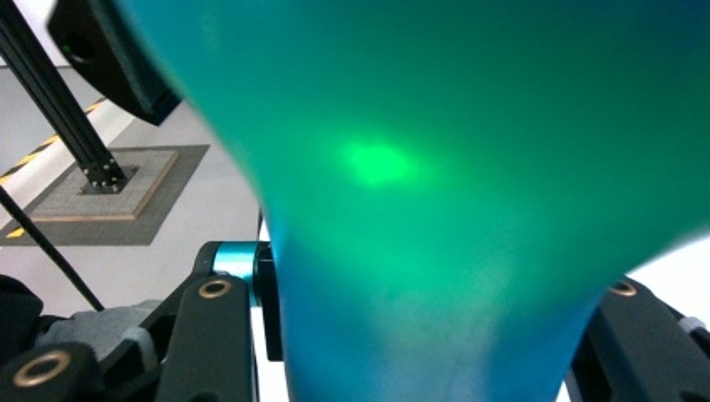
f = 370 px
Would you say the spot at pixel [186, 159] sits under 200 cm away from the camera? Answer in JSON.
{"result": true}
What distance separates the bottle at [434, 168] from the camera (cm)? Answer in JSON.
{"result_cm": 4.6}
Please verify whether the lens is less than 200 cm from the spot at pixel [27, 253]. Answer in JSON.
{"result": true}
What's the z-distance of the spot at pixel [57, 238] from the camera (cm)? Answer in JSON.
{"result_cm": 123.8}
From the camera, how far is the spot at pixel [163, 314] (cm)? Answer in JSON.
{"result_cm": 7.4}
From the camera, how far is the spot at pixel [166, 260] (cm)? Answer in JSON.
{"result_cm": 113.5}
